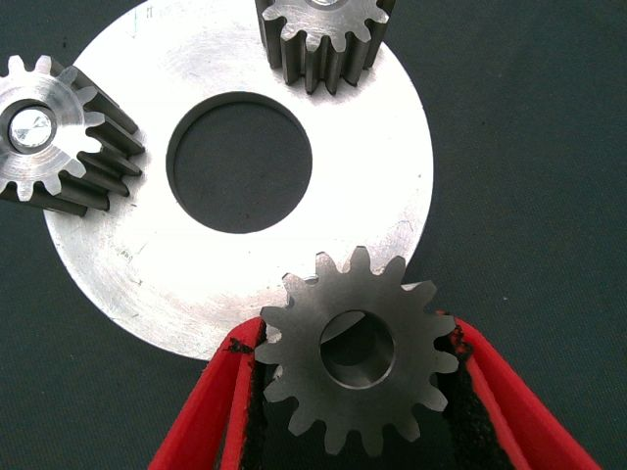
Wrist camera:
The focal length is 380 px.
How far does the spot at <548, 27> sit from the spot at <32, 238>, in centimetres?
21.8 centimetres or so.
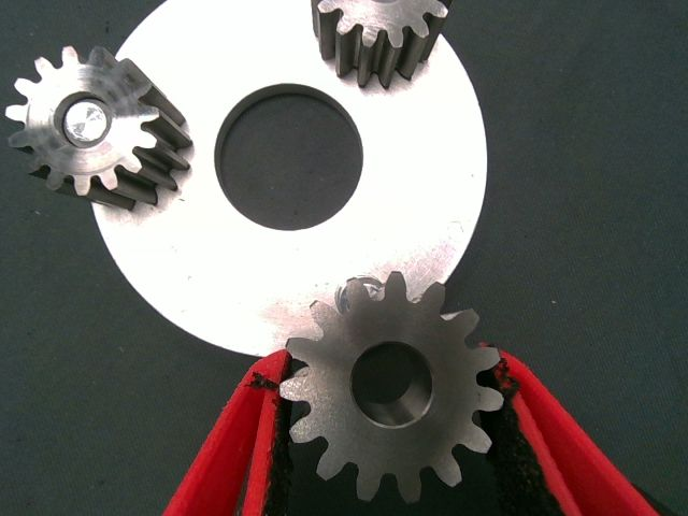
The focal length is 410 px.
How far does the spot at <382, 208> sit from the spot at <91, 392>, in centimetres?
12.3 centimetres or so.
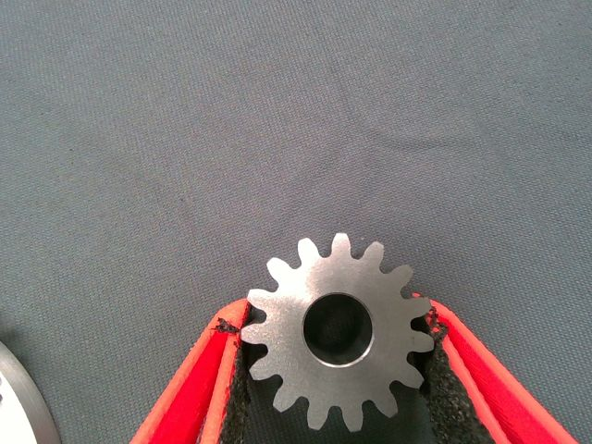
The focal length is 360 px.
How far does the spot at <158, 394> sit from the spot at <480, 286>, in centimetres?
10.0 centimetres or so.
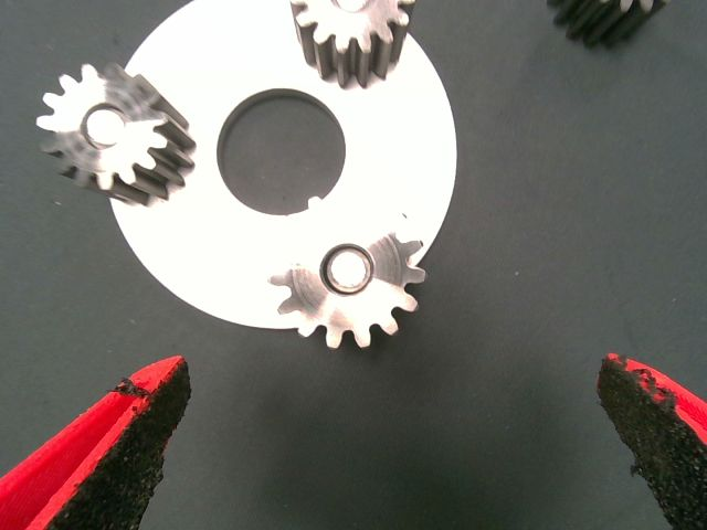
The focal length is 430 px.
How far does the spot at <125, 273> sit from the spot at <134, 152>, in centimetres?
5.6 centimetres or so.
